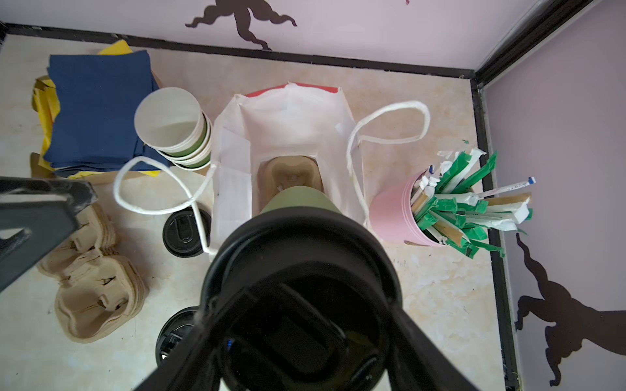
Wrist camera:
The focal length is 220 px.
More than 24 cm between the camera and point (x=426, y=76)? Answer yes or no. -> Yes
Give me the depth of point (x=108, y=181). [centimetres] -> Around 43.6 cm
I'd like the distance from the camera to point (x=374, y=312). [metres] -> Around 0.077 m
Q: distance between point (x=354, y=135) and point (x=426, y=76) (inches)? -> Around 18.2 in
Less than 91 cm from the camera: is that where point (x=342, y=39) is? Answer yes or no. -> Yes
